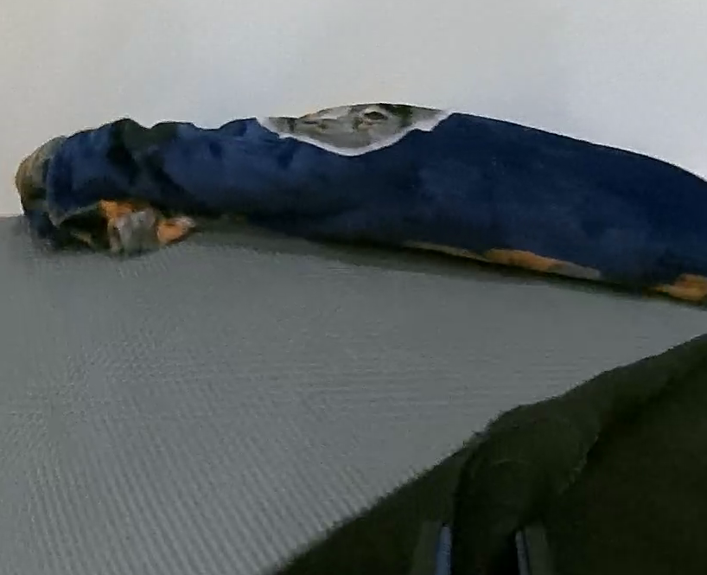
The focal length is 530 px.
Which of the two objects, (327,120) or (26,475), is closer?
(26,475)

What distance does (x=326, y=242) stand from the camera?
17.40 inches

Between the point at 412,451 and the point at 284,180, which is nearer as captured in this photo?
the point at 412,451

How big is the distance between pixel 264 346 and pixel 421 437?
115 millimetres

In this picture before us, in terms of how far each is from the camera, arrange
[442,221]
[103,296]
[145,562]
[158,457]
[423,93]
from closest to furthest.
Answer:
[145,562] < [158,457] < [103,296] < [442,221] < [423,93]

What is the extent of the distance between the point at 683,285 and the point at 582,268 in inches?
4.74

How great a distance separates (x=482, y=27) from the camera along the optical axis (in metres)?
0.424

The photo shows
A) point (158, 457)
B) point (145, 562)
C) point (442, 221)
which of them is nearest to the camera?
point (145, 562)

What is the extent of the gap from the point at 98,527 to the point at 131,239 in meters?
0.232

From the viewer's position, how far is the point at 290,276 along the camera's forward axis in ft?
1.307

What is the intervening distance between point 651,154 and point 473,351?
319 mm

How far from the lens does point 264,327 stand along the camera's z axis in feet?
1.145

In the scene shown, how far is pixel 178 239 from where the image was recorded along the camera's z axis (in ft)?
1.377

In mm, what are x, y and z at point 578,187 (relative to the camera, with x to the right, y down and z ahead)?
(182, -90, 413)

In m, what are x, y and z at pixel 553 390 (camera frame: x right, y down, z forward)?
(0.135, 0.068, 0.338)

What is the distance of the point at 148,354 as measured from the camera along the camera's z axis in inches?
12.40

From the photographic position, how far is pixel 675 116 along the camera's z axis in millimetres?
459

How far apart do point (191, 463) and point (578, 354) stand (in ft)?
0.934

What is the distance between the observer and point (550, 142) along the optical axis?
41.9 cm

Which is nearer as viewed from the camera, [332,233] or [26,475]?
[26,475]

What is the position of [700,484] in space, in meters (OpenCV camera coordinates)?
(0.210, 0.115, 0.258)

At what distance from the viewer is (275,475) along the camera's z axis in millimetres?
257

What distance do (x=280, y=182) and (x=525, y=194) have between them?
0.621ft
